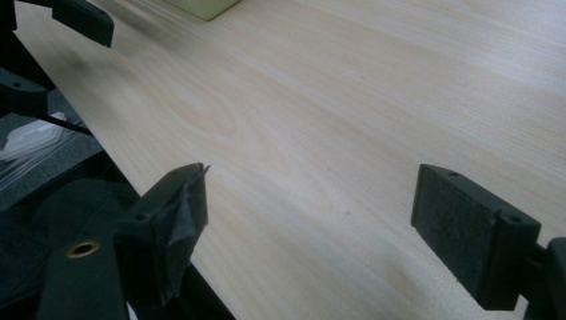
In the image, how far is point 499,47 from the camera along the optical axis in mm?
177

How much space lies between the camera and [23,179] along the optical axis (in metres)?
1.063

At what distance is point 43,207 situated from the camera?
0.283m

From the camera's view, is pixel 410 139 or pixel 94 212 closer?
pixel 410 139

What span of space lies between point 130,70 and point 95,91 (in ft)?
0.100

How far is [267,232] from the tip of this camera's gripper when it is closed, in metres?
0.039

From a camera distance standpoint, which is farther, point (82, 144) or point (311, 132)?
point (82, 144)

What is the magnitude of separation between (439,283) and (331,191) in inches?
2.31

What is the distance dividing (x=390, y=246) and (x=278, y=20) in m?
0.190

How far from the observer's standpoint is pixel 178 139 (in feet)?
0.590

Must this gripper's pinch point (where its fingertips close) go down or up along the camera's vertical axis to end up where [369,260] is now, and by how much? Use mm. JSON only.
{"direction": "down", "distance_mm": 34}

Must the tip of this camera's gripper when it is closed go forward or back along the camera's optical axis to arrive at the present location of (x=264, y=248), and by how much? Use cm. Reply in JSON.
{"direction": "forward", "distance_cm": 2.1}

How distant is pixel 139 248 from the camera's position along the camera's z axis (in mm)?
63

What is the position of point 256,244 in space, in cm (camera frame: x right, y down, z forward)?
(-1.2, 3.9, 13.5)

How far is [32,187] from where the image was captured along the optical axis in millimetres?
1036

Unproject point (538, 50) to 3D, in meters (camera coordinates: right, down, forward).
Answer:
(0.152, -0.066, 0.171)

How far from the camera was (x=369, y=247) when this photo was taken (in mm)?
126

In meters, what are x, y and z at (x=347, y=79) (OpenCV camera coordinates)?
(0.042, -0.052, 0.184)

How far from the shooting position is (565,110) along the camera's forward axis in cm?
14.7

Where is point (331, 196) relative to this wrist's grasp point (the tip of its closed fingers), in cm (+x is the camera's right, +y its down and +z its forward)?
(1.5, 0.9, 3.0)

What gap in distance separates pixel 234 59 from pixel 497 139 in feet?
0.562

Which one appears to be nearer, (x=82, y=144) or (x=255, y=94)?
(x=255, y=94)

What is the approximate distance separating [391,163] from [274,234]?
0.225 feet

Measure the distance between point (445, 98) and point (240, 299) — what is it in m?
0.150

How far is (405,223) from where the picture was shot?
0.129 metres

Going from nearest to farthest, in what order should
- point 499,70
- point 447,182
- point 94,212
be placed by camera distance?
point 447,182 → point 499,70 → point 94,212

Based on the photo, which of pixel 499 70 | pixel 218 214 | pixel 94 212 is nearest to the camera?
pixel 218 214
